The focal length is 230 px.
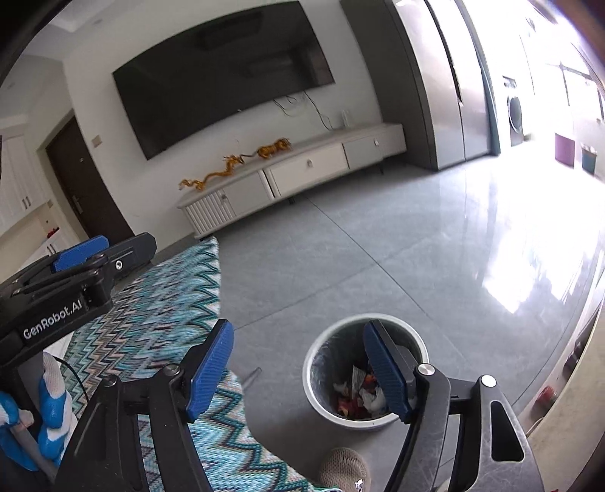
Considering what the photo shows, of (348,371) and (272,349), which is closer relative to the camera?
(348,371)

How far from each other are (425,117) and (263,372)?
188.1 centimetres

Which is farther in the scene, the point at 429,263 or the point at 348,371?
the point at 429,263

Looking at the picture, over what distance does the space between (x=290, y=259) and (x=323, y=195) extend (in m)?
0.698

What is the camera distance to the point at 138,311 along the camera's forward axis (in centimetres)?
40.8

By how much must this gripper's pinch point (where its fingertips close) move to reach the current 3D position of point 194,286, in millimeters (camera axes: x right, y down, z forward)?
(-199, 11, 283)

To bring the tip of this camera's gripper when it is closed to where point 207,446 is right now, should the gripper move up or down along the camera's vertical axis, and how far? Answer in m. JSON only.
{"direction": "down", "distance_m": 0.166}

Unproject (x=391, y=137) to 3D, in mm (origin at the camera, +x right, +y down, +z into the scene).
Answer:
(752, -1005, 1579)

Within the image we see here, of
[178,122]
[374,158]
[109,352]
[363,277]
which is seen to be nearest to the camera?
[109,352]

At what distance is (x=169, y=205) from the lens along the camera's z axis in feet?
5.195

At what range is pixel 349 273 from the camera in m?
1.052

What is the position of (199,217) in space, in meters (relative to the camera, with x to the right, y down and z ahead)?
(-0.687, -0.300, 1.483)

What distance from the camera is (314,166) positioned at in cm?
155.9

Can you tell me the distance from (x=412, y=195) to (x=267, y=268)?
3.464ft

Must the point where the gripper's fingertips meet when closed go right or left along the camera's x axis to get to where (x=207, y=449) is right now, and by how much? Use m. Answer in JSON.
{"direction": "left", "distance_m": 0.100}

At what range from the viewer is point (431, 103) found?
1158mm

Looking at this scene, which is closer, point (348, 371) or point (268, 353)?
point (348, 371)

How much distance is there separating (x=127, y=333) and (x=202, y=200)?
4.082 ft

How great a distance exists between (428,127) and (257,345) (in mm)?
1809

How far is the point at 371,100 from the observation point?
5.234ft

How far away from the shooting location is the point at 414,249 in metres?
1.034

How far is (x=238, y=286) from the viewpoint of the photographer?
3.968 ft

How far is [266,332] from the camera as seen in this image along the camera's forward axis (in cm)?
93.2

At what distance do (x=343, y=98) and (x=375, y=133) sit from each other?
16.35 inches

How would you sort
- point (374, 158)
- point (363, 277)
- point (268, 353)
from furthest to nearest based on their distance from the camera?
1. point (374, 158)
2. point (363, 277)
3. point (268, 353)

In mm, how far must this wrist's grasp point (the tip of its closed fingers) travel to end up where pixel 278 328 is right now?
844

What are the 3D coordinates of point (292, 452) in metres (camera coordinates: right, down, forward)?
(-0.019, 0.577, 0.527)
